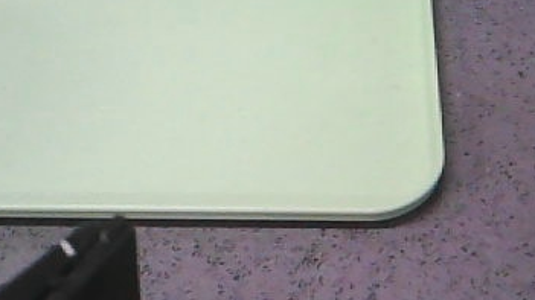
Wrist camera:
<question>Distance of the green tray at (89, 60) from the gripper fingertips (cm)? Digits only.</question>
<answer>32.4</answer>
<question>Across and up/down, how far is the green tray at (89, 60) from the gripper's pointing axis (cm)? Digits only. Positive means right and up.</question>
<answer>(-14.2, -7.0)</answer>
